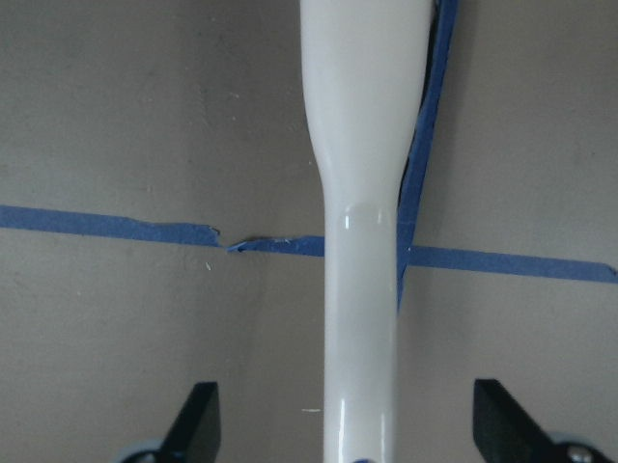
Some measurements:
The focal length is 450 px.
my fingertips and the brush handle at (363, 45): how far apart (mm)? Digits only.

117

